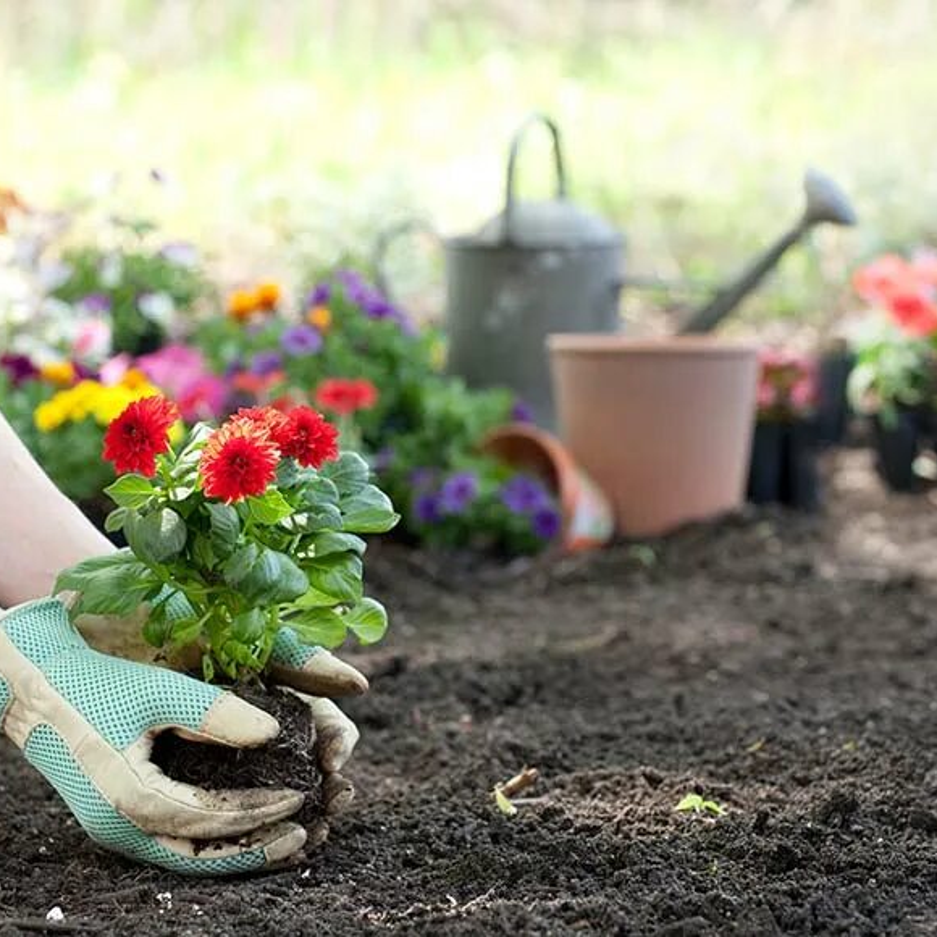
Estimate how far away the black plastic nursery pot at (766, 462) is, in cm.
437.1
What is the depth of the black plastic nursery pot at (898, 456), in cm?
456.2
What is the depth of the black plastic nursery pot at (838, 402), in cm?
473.0
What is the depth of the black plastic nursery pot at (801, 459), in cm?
435.5
